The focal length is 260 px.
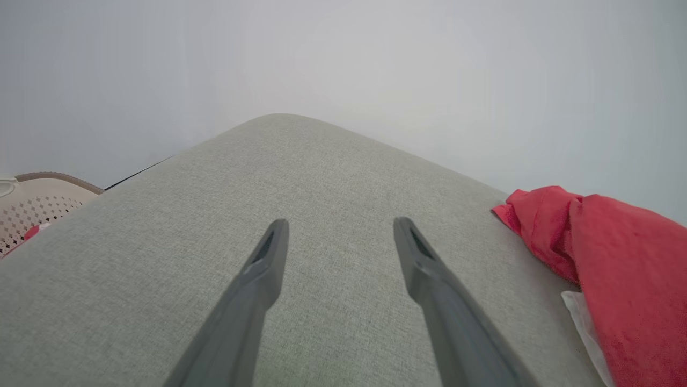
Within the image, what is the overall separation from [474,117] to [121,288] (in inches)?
23.55

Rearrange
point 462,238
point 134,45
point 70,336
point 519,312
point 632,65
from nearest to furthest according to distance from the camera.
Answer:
point 70,336, point 519,312, point 462,238, point 632,65, point 134,45

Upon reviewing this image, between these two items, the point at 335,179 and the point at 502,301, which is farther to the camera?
the point at 335,179

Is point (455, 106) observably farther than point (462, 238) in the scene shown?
Yes

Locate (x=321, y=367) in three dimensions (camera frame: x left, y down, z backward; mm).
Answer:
(13, 114, -166)

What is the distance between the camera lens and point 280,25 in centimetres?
56.1

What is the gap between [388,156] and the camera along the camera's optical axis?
0.418 meters

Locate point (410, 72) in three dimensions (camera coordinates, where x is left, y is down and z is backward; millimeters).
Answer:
(-139, -232, -528)

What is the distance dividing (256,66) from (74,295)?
58.6 cm

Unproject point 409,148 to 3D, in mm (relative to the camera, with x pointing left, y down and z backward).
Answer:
(-156, -89, -604)

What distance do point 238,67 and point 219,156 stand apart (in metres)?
0.425

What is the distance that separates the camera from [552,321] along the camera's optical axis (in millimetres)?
226

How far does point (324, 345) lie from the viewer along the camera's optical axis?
0.175 metres

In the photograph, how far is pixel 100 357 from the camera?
147 millimetres

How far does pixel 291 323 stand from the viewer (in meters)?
0.181

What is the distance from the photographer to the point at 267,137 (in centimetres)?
38.9

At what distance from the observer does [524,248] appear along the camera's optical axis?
29.6 centimetres

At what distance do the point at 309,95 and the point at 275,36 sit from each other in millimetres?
145

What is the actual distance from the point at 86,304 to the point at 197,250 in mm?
73

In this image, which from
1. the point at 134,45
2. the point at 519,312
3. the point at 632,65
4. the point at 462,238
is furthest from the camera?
the point at 134,45

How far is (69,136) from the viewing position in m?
0.528

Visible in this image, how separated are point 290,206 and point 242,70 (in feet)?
1.728

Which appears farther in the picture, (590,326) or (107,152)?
(107,152)
